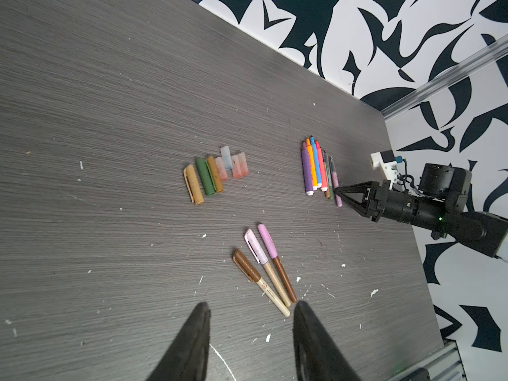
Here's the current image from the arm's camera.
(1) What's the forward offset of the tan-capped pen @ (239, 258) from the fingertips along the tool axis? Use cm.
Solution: 20.0 cm.
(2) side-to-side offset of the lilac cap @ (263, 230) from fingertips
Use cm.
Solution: Right: 2.6 cm.
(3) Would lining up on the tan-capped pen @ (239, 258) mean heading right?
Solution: No.
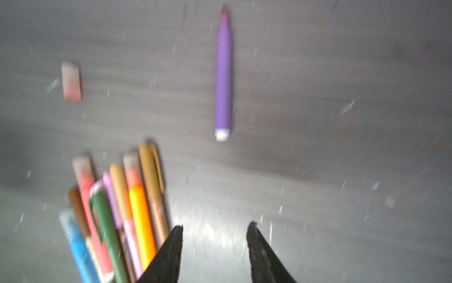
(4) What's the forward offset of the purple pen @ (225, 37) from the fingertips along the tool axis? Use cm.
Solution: 11.9 cm.
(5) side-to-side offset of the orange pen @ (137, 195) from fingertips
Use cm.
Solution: Left: 8.5 cm.
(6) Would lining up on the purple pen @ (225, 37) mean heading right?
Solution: Yes.
